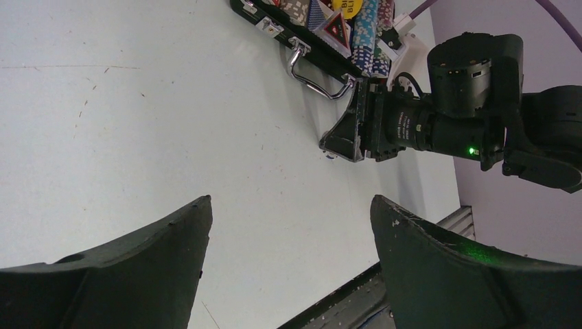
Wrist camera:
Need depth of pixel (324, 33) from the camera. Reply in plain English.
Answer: The range from the camera to pixel (324, 33) is 40.3 cm.
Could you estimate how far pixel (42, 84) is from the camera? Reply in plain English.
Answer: The distance from the camera to pixel (42, 84) is 22.9 cm.
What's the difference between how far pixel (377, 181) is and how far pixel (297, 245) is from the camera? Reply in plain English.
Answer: Pixel (377, 181) sits deeper in the scene than pixel (297, 245), by 13.1 cm.
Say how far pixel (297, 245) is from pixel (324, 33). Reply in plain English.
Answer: The Euclidean distance from pixel (297, 245) to pixel (324, 33) measures 29.0 cm.
